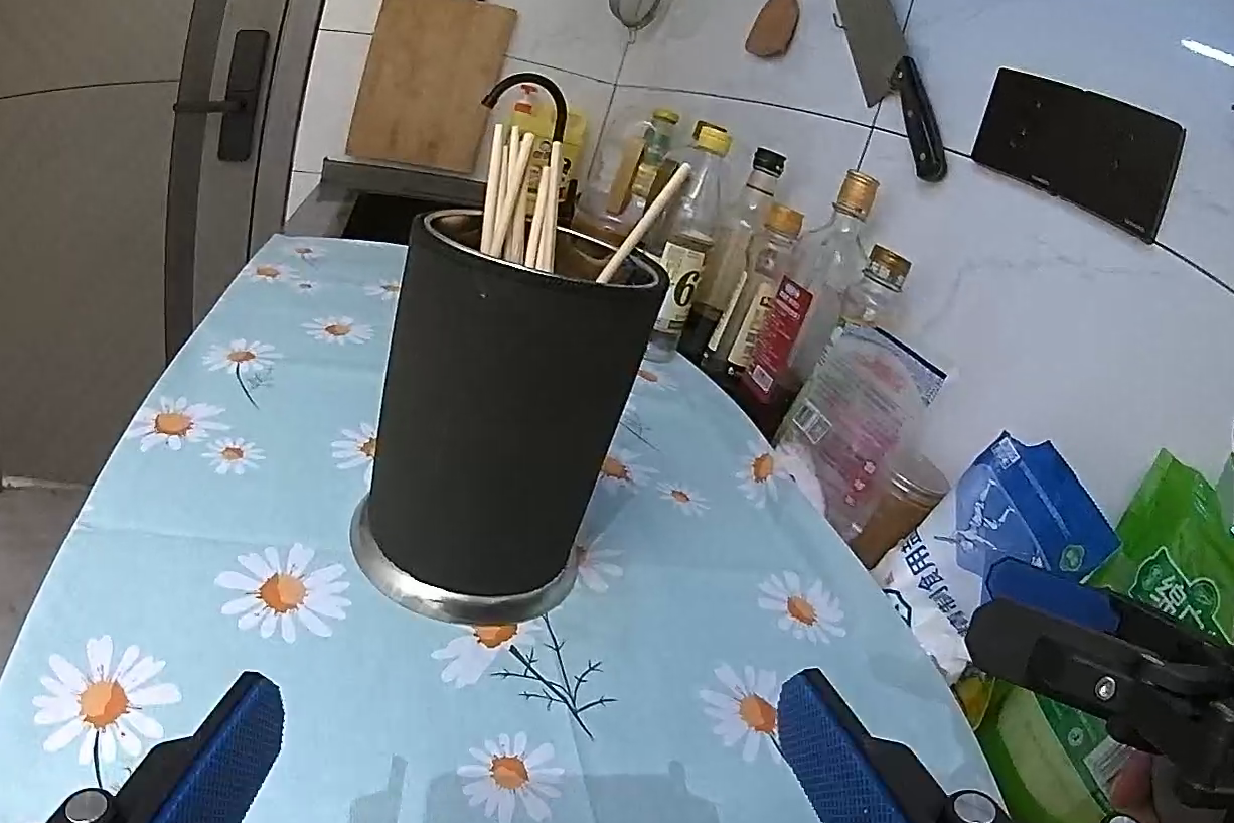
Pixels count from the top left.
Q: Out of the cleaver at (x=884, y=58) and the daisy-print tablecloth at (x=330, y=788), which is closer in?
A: the daisy-print tablecloth
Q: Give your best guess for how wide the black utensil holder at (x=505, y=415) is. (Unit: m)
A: 0.097 m
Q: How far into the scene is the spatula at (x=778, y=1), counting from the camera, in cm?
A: 52.6 cm
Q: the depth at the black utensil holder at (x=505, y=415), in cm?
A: 22.8 cm
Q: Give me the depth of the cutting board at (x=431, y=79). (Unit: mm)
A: 965 mm
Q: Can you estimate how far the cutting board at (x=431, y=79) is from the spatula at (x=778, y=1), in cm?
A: 68.7 cm
